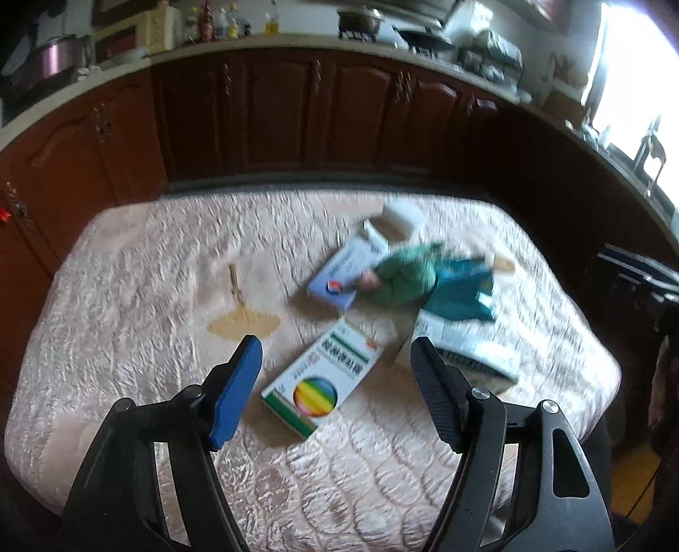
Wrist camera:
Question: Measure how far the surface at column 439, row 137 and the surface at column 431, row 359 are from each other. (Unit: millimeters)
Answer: About 1532 mm, straight-line.

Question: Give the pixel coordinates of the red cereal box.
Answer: This photo doesn't show any red cereal box.

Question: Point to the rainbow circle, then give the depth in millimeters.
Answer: column 322, row 383, 193 mm

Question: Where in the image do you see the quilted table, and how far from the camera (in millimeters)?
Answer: column 127, row 297, 235 mm

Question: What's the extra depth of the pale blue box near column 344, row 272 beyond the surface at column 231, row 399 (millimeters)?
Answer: By about 205 mm.

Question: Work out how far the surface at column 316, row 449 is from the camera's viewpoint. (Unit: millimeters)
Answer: The depth is 177 mm.

